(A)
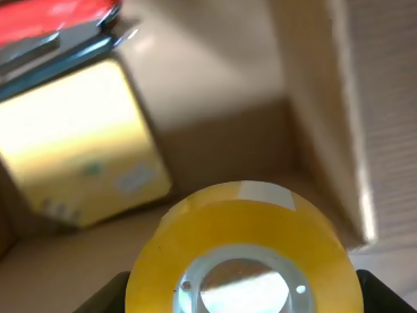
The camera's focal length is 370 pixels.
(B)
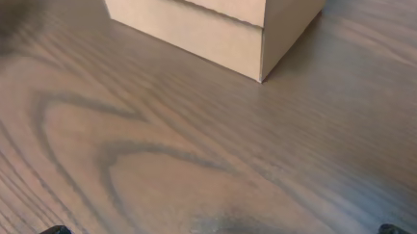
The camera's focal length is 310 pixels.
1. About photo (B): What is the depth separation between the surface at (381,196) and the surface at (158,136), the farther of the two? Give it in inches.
1.9 inches
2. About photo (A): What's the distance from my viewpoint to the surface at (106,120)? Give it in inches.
8.1 inches
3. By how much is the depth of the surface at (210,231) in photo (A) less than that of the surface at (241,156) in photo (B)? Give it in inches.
6.4 inches
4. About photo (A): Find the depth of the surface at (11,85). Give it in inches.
7.9 inches
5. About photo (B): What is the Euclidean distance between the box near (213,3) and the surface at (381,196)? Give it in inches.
7.2 inches
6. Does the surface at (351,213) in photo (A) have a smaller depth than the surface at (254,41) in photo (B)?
yes
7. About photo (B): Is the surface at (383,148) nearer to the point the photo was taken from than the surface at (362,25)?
yes
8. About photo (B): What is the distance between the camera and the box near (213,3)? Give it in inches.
9.4 inches
